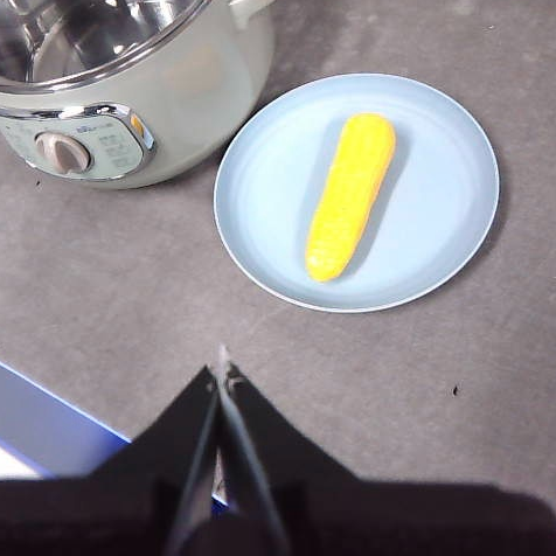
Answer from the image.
<question>Would taping a card over the right half of the image leave the steamer mostly uncovered?</question>
<answer>yes</answer>
<question>If the photo were rotated 90 degrees clockwise, would the corn appear above or below the steamer?</question>
<answer>below</answer>
